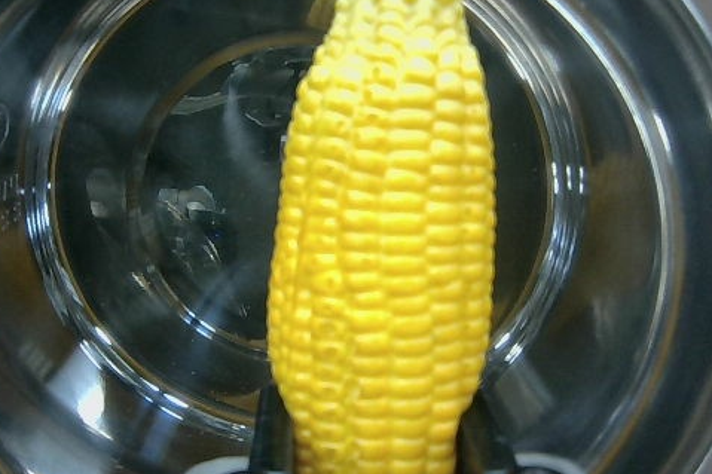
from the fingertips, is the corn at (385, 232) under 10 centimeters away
yes
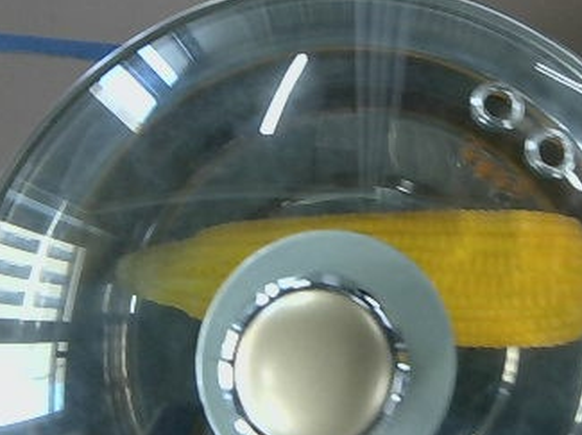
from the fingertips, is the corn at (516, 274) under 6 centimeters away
no
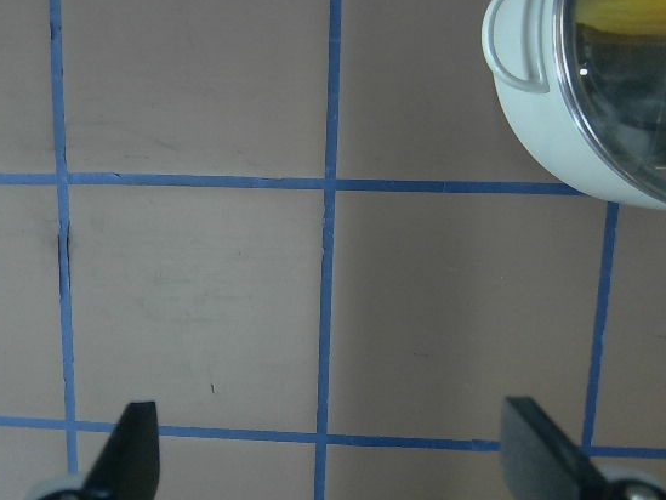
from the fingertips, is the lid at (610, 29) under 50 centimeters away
yes
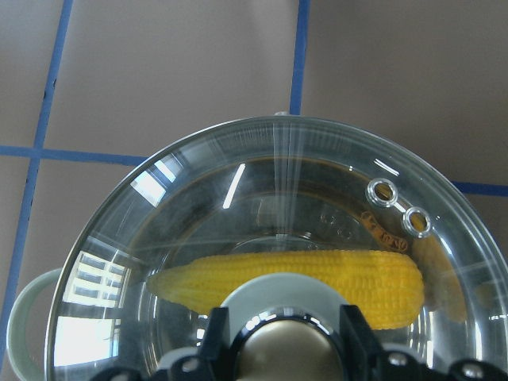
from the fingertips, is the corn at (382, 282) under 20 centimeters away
yes
